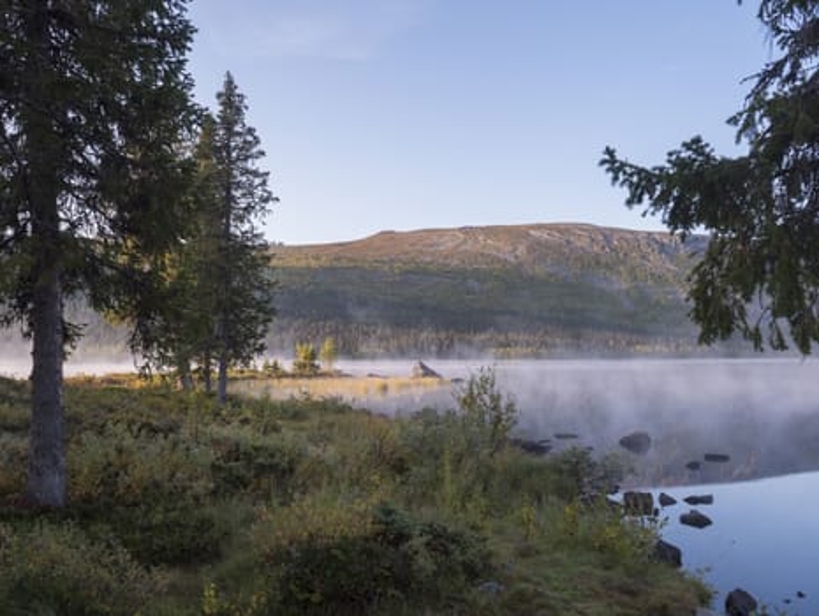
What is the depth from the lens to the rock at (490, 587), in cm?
660.9
